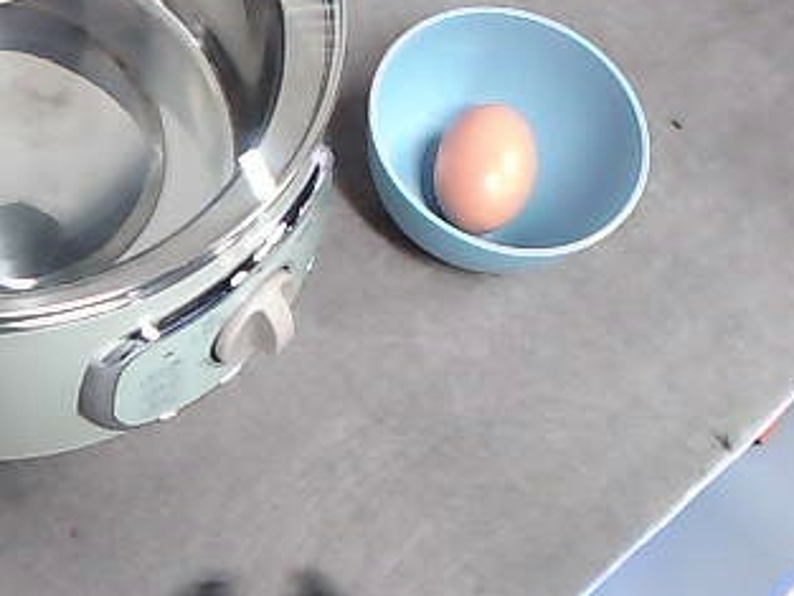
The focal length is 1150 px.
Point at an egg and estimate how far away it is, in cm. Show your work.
Position in the image: (488, 163)
Opposite edges: (435, 169), (536, 169)
Size in the image = 536 - 435 = 101 px
True size ~ 4.3 cm
Distance = focal length * true size / size in the image = 1150 * 4.3 / 101 = 49.0 cm
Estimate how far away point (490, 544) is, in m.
0.464
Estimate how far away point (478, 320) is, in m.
0.502
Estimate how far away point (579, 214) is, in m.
0.480
